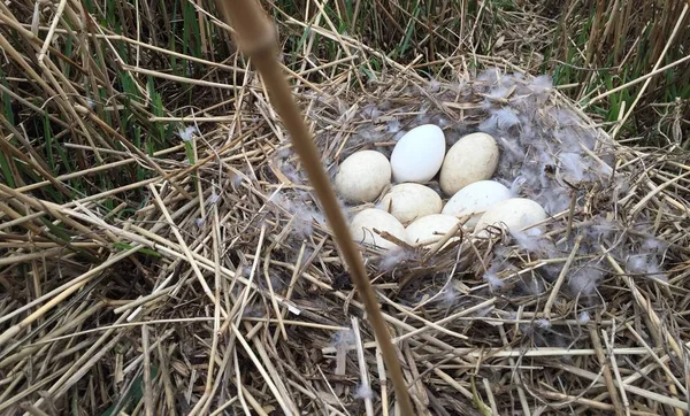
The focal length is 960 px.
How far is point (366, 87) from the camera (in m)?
1.313
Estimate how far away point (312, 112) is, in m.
1.232
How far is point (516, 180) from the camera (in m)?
1.182
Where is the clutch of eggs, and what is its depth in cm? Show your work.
Position in the image: (424, 202)
Edges: (337, 189), (546, 214)
Apparent size = √((546 - 337)² + (214 - 189)²) = 210 px
Real size ≈ 25.7 cm
Depth = focal length × real size / apparent size = 960 × 25.7 / 210 = 117.5 cm
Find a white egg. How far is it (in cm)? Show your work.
Position in the image: (511, 215)
Edges: (475, 226), (543, 208)
Apparent size = √((543 - 475)² + (226 - 208)²) = 70 px
Real size ≈ 7.8 cm
Depth = focal length × real size / apparent size = 960 × 7.8 / 70 = 107.0 cm
